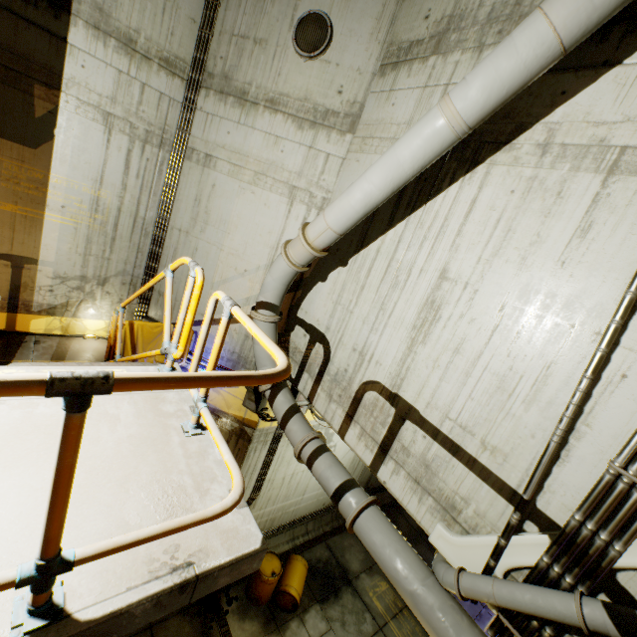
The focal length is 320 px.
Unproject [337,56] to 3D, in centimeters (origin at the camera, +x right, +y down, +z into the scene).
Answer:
(38, -511, 621)

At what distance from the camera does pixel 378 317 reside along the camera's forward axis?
17.9ft

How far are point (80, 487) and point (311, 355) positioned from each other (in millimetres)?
4750

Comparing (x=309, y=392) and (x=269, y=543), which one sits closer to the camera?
(x=309, y=392)

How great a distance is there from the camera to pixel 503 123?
425cm

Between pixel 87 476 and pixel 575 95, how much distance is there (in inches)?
239

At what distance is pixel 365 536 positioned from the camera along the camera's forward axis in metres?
4.51

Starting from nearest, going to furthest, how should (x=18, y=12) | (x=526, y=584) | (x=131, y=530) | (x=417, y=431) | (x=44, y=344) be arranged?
(x=131, y=530) < (x=526, y=584) < (x=417, y=431) < (x=18, y=12) < (x=44, y=344)

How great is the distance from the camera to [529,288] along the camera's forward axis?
383cm

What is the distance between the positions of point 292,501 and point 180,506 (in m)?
9.68

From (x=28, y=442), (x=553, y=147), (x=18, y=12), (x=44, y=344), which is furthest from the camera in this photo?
(x=44, y=344)

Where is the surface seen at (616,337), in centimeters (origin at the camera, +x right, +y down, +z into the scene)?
(301, 20, 322)

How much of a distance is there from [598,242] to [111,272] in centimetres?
922

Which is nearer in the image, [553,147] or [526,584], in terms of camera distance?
[526,584]

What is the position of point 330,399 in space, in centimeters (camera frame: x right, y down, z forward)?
(24, 155, 611)

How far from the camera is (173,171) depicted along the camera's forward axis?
24.8 feet

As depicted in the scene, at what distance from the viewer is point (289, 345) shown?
7.26m

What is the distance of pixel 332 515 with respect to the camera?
1295 cm

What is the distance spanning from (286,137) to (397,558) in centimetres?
763

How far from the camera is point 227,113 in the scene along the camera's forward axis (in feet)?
23.0

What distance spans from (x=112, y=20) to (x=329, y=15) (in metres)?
4.14

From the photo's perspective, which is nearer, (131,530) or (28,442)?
(131,530)

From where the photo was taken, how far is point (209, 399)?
8.39 m
